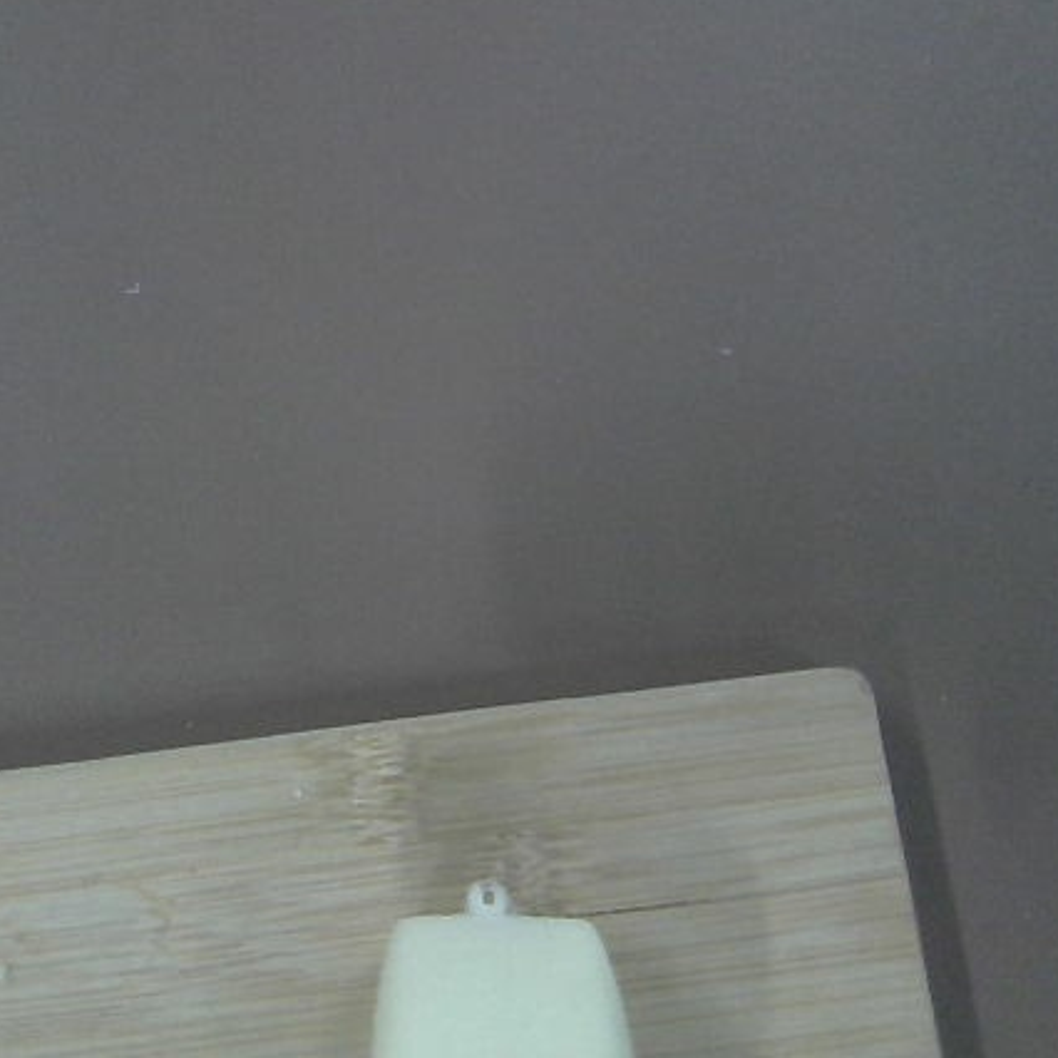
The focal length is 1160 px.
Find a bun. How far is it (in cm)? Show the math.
Pixel: (500, 999)
Endpoints: (381, 968), (614, 968)
Size in pixels = 614 − 381 = 233 px
Actual size ≈ 3.2 cm
Distance = focal length × actual size ÷ size in pixels = 1160 × 3.2 ÷ 233 = 15.9 cm
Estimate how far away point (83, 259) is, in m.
0.227
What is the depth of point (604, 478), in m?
0.218
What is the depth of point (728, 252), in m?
0.224
